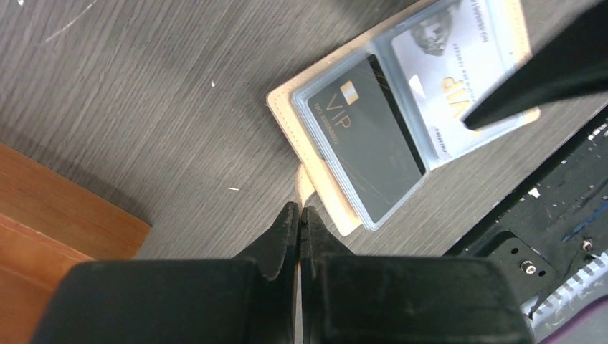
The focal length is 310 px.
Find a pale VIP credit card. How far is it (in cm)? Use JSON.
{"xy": [457, 62], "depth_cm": 17.9}
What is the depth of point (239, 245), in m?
0.228
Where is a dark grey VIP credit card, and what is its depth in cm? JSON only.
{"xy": [353, 107], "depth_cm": 17.1}
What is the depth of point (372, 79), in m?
0.174
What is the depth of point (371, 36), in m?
0.177
